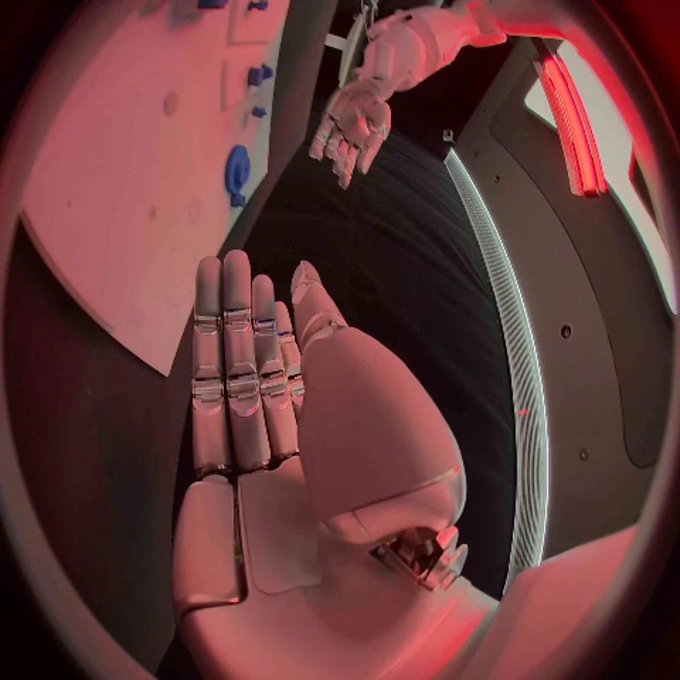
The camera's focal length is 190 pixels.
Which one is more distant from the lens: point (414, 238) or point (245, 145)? Point (414, 238) is further away.
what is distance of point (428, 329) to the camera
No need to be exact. Its depth is about 85 cm.
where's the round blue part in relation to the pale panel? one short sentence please the round blue part is on the pale panel, near its right edge.
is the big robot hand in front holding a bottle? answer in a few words no, it's empty
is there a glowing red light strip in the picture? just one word yes
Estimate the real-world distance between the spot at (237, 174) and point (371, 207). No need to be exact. I'd say 99 cm.
